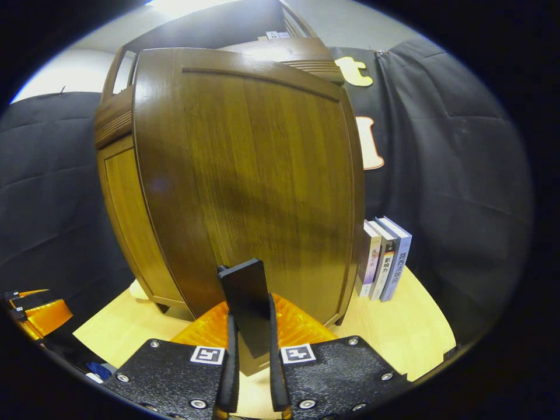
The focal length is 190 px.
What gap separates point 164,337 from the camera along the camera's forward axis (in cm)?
34.0

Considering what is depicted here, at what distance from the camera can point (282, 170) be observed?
186mm

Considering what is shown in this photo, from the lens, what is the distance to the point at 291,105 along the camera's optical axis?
0.183 metres

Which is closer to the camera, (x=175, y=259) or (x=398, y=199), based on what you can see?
(x=175, y=259)

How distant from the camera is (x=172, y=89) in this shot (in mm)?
103

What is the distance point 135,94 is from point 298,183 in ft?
0.620

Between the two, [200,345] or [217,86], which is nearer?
[200,345]

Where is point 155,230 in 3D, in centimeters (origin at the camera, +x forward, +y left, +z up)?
(11.3, 9.0, -1.7)

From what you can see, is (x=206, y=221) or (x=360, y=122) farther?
(x=360, y=122)

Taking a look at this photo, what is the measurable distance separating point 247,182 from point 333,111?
0.188 meters

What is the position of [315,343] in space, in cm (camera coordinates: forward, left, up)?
(6.7, -2.1, -7.2)

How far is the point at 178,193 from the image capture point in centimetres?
12.5

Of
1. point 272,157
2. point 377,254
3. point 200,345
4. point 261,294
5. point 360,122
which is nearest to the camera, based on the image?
point 200,345

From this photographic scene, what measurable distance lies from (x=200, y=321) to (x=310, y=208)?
0.177 m

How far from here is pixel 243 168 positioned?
158mm

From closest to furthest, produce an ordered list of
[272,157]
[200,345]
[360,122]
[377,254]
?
1. [200,345]
2. [272,157]
3. [377,254]
4. [360,122]

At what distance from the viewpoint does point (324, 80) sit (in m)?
0.210

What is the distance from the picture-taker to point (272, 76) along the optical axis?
0.158 m

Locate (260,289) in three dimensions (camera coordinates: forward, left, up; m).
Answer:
(0.122, 0.012, -0.065)

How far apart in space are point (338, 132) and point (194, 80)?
203 millimetres

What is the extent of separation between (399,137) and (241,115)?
992 millimetres

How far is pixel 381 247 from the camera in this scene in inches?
17.24

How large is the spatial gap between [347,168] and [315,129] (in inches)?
3.46
